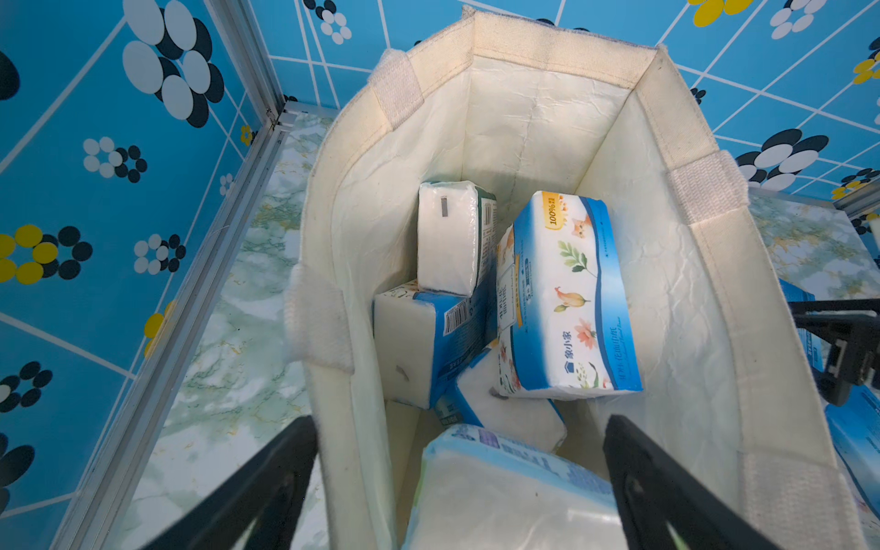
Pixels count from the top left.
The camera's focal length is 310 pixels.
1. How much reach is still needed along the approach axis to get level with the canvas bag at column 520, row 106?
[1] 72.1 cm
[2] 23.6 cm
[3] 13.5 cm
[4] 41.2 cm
2
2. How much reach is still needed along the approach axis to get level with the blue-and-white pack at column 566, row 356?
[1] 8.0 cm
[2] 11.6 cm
1
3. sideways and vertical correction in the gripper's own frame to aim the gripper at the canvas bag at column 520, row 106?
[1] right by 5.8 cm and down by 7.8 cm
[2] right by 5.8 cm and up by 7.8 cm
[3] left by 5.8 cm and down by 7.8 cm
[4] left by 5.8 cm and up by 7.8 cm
2
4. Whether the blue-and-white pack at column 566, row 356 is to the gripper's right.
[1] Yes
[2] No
1
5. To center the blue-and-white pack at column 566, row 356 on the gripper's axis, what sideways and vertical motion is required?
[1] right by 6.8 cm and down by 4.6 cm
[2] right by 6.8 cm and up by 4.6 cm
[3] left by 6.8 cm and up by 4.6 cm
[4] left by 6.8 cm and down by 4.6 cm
1
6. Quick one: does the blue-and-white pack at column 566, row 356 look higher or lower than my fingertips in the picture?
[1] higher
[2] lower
1
